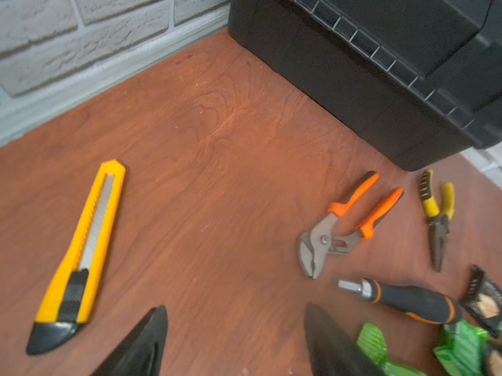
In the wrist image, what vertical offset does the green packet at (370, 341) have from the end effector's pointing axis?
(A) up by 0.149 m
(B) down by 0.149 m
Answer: (B) down by 0.149 m
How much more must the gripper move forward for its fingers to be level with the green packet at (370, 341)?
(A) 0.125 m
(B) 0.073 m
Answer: (B) 0.073 m
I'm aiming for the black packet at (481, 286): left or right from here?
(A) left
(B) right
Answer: (B) right
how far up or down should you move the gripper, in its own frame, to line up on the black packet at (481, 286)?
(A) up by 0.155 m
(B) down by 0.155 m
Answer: (B) down by 0.155 m
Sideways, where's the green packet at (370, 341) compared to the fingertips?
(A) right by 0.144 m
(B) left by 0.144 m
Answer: (A) right by 0.144 m
